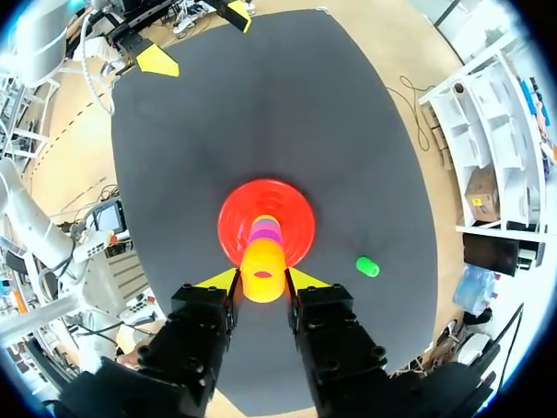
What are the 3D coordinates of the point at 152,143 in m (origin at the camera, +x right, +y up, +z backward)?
(-0.268, 0.139, -0.335)

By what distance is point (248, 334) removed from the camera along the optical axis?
14.23 inches

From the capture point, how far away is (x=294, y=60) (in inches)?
13.35

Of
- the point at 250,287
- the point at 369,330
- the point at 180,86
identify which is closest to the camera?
the point at 250,287

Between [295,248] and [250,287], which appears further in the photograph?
[295,248]

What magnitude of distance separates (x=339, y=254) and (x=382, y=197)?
14.6cm

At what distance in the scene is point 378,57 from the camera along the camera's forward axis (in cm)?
103.5

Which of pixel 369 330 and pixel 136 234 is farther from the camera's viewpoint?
pixel 369 330

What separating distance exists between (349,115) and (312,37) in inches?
9.43

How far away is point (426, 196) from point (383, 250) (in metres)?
0.174

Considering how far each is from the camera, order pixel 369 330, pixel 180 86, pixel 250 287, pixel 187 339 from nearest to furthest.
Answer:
pixel 187 339
pixel 250 287
pixel 180 86
pixel 369 330

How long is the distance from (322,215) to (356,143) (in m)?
0.162

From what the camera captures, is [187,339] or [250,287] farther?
[250,287]

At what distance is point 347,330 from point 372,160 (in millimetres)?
360

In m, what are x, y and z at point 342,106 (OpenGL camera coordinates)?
(0.134, 0.211, -0.349)

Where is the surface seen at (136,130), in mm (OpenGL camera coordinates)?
(-323, 177, -331)

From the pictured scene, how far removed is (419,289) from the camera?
0.375 metres

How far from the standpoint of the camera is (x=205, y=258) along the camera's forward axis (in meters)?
0.350

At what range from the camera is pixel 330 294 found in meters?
0.094

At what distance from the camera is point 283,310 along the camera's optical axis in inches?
14.25

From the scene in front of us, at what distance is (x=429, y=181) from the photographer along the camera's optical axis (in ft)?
3.587

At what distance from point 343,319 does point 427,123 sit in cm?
166.3

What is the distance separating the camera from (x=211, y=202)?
0.346 metres
